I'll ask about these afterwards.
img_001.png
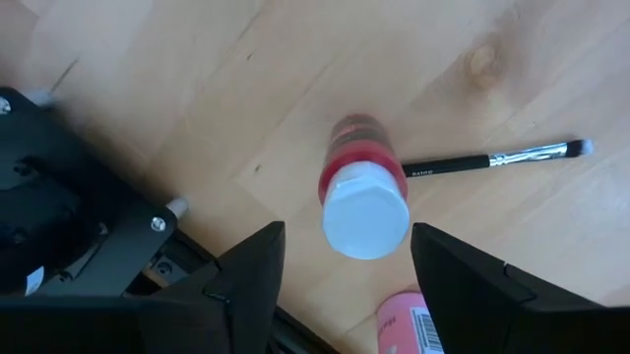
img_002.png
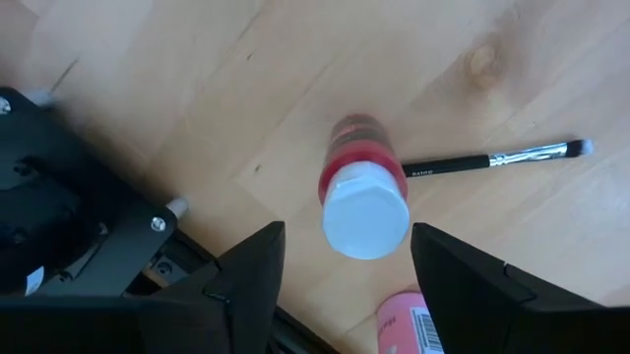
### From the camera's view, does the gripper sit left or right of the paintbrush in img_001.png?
Left.

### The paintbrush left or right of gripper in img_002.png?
Right.

